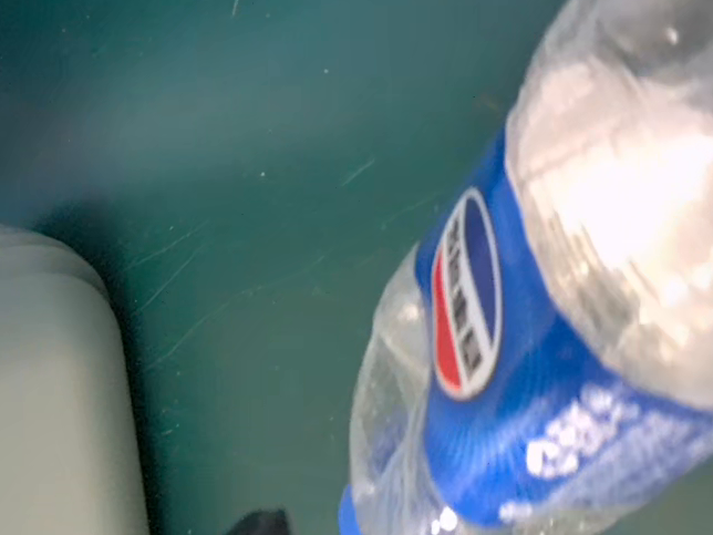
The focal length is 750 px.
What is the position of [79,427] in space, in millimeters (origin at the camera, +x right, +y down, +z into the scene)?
(-99, 54, 369)

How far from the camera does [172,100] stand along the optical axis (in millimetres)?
314

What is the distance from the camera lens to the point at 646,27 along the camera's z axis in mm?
72

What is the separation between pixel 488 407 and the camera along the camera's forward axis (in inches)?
4.12

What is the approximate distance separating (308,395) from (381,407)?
0.137m

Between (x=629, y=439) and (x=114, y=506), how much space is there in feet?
1.038

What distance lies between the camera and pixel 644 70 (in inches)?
2.84

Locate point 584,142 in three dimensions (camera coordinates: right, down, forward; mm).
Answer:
(25, -13, 80)

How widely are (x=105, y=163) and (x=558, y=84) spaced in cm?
32.3

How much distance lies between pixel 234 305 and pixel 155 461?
116 millimetres

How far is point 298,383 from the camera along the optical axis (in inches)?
10.94

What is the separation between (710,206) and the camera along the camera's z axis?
0.071 metres

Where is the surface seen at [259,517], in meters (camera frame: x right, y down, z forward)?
(-0.009, 0.027, 0.106)

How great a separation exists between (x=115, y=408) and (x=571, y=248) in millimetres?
320

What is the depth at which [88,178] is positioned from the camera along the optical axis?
0.401 metres

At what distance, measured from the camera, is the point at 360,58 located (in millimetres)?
213

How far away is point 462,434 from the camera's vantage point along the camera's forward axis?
11.2 cm
